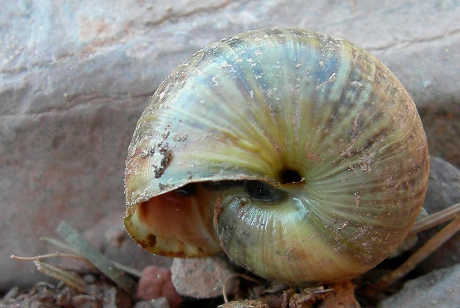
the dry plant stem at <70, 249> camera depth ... 4 cm
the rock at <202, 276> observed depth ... 4 cm
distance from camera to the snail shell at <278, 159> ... 3 cm
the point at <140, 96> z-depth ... 4 cm
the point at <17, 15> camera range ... 5 cm
